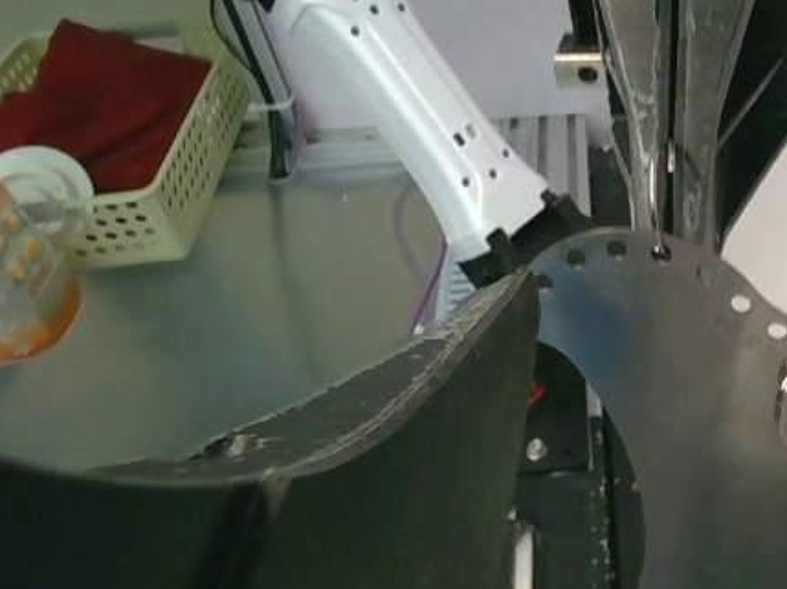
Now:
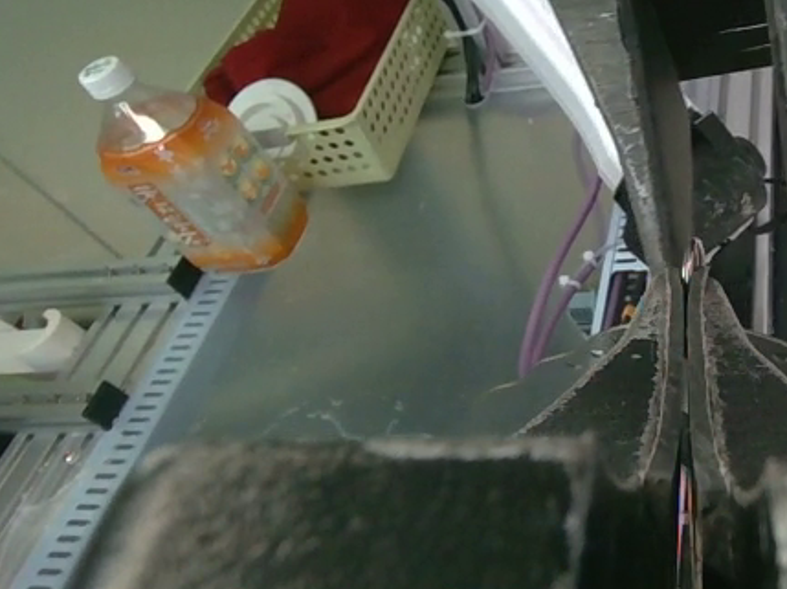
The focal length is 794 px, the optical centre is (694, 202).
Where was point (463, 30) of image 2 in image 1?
[269, 103]
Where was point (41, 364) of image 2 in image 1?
out of view
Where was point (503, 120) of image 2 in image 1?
[311, 197]
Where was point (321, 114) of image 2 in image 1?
[101, 187]
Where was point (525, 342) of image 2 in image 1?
hidden
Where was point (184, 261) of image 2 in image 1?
out of view
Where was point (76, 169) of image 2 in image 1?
out of view
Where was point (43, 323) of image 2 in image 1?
out of view
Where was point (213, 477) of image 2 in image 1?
on the gripper
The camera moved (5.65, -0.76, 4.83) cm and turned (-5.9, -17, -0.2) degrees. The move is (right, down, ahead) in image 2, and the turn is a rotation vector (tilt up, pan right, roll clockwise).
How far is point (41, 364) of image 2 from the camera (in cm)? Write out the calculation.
In image 1: out of view, so can't triangulate
Estimated depth ≈ 64.6 cm
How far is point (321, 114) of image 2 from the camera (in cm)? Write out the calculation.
In image 1: (101, 187)
Lens distortion: too large to triangulate
Estimated depth ≈ 76.4 cm
